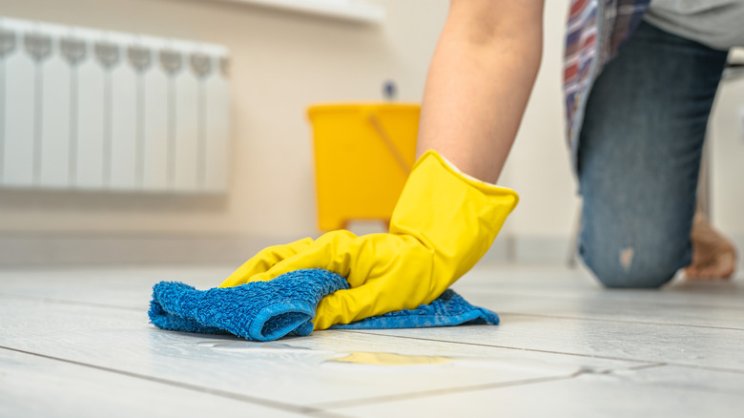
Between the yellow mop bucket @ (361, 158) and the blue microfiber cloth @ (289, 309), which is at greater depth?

It would be the yellow mop bucket.

